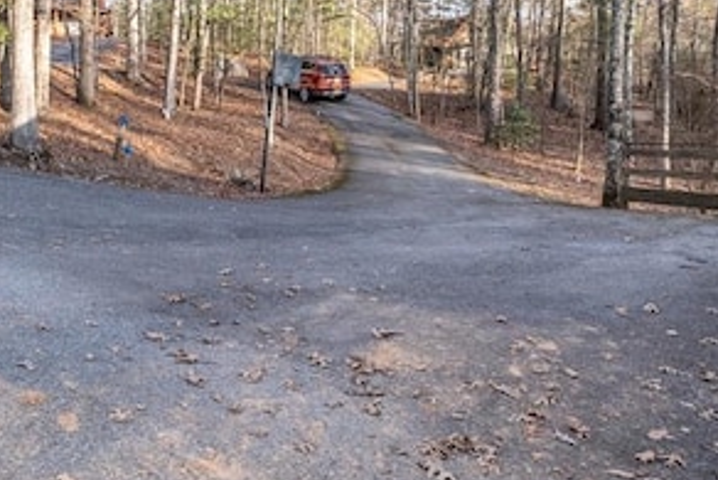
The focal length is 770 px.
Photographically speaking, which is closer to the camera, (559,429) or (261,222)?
(559,429)

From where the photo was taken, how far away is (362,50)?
42.4 m

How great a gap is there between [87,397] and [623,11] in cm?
1070

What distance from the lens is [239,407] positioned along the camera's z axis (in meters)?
4.24

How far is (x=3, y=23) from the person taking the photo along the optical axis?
45.9ft

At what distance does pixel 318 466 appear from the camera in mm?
3721

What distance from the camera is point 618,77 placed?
1209 centimetres

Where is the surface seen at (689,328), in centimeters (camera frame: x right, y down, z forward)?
(229, 58, 594)

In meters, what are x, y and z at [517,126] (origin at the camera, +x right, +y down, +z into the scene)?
(4.23, -3.16, 21.63)

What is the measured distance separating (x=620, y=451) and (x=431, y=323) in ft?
6.09

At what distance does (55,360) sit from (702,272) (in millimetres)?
5826

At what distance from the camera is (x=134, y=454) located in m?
3.64

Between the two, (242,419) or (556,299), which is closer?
(242,419)

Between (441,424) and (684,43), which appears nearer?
(441,424)

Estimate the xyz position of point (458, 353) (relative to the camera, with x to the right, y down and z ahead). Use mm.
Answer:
(606, 700, 5216)

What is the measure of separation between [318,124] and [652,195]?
10.8 meters

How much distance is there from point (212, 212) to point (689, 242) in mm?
5756

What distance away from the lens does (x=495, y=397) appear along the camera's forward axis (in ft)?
15.1

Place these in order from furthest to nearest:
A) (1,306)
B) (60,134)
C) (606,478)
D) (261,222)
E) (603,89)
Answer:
(603,89), (60,134), (261,222), (1,306), (606,478)

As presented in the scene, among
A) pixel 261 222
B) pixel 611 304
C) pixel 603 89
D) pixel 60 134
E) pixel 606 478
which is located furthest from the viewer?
pixel 603 89

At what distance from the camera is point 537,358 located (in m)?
5.21

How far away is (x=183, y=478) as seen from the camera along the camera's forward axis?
11.4ft

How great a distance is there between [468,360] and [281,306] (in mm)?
1630
